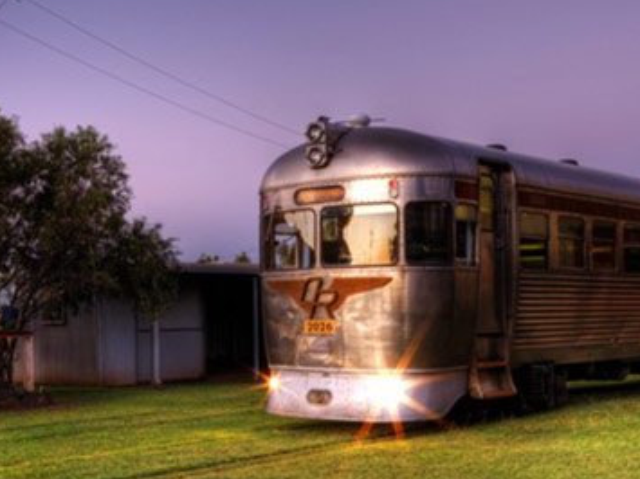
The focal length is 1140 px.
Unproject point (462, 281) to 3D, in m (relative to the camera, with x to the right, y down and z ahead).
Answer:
(1.38, 0.42, 11.40)

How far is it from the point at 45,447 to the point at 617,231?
7360mm

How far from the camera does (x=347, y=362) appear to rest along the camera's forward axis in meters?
11.1

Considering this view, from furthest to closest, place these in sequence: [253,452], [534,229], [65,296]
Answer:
[65,296] > [534,229] > [253,452]

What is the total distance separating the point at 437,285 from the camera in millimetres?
11133

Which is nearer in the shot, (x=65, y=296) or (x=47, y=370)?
(x=65, y=296)

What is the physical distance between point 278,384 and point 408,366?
1.46 meters

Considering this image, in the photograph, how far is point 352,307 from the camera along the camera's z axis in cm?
1120

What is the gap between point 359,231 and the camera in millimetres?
11346

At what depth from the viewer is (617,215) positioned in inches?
556

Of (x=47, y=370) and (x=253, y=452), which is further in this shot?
(x=47, y=370)

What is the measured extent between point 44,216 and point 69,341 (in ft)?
18.5

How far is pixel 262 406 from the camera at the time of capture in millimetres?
14893

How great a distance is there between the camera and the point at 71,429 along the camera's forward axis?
12223 millimetres

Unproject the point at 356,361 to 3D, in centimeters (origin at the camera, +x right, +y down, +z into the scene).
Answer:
(34, 117, 1110)

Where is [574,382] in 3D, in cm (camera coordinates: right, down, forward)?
(411, 234, 1908)

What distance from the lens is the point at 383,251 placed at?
36.7ft

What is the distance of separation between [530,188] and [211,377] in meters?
10.9

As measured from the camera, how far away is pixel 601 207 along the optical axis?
13.8 meters

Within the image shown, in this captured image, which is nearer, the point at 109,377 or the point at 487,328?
the point at 487,328

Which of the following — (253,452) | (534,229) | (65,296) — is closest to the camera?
(253,452)

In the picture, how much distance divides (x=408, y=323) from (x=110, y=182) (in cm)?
691

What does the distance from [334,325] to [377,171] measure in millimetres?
1563
